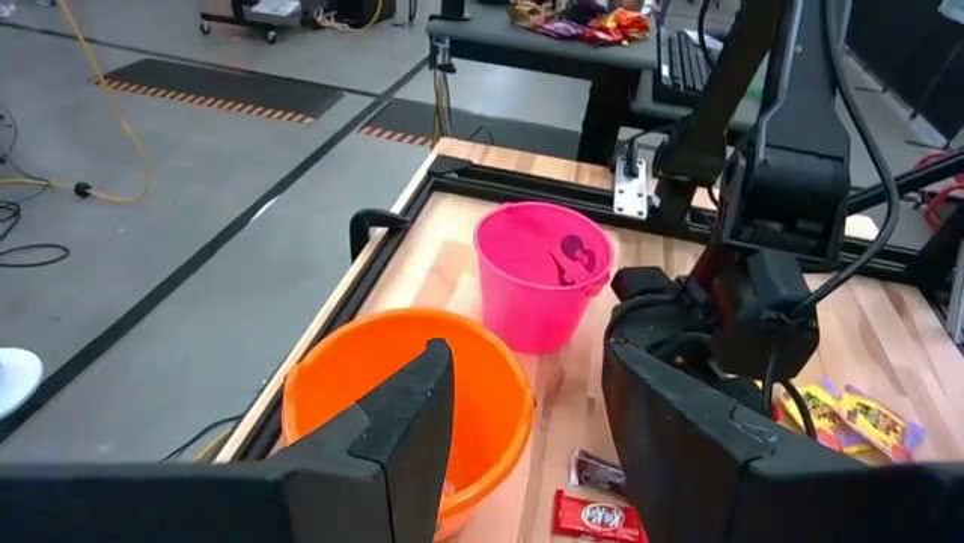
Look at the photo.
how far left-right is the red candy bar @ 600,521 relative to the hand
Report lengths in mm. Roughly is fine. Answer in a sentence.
In the left-right direction, the red candy bar @ 600,521 is displaced from the claw by 84 mm to the right.

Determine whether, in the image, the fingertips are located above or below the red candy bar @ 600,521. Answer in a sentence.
In the image, the fingertips are above the red candy bar @ 600,521.

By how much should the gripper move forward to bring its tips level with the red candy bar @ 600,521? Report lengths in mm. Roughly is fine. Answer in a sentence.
The forward offset of the red candy bar @ 600,521 from the gripper's fingertips along the gripper's axis is 214 mm.

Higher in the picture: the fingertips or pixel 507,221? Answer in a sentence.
Pixel 507,221 is higher in the picture.

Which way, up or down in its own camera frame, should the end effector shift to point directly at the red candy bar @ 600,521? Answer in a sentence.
In my own camera frame, to point at the red candy bar @ 600,521 I have to go down.

